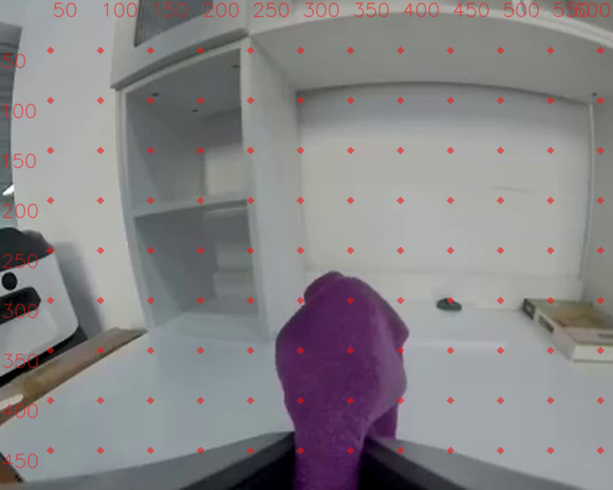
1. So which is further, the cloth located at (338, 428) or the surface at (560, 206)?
the surface at (560, 206)
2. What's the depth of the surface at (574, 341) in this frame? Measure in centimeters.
28.4 cm
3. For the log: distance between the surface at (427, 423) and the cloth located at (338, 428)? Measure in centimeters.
22.5 cm
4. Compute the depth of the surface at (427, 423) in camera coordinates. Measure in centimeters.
22.7 cm
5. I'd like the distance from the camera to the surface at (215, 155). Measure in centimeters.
67.8 cm
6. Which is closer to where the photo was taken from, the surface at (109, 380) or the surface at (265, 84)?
the surface at (109, 380)
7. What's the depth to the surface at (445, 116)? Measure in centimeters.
53.0 cm
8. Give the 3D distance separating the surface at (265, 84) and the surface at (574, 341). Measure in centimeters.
64.8 cm
